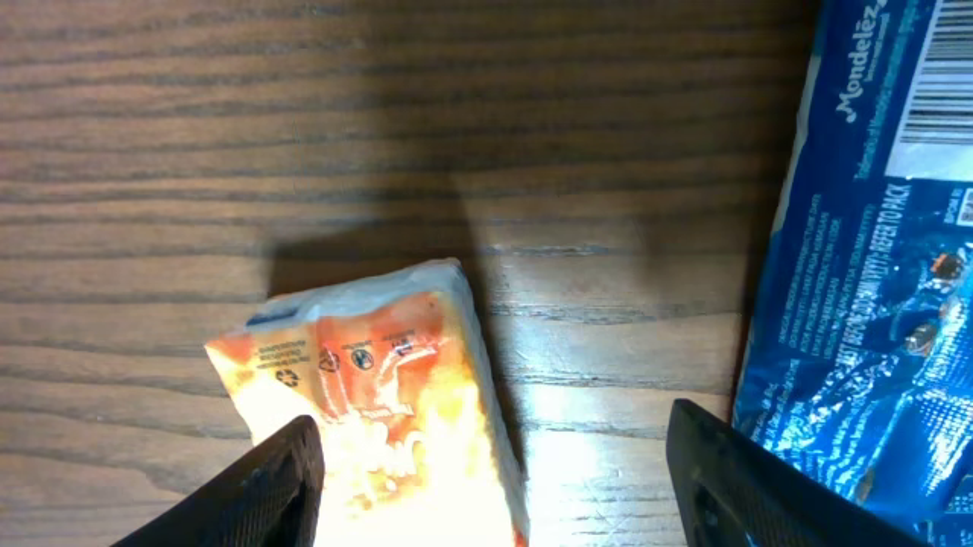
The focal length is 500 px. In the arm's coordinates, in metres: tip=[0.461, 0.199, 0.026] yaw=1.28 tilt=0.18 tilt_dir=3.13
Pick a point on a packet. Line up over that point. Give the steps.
Packet: at (356, 354)
Going straight down, the gripper lands at: (483, 425)
Error right in the picture ≈ -0.026 m
Error up in the picture ≈ 0.017 m
Picture right, in the arm's axes = (cos(yaw), sin(yaw)) = (cos(1.28), sin(1.28)) = (0.287, 0.958)
Picture up, in the arm's axes = (-sin(yaw), cos(yaw)) = (-0.958, 0.287)
Move = error right × picture right + error up × picture up = -0.026 × (0.287, 0.958) + 0.017 × (-0.958, 0.287) = (-0.024, -0.020) m
Goal = tip + move = (0.461, 0.199) + (-0.024, -0.020) = (0.437, 0.179) m
Distance to move = √((-0.024)² + (-0.020)²) = 0.031 m
Already lined up (within 0.02 m)? 0.031 ≥ 0.02, so no
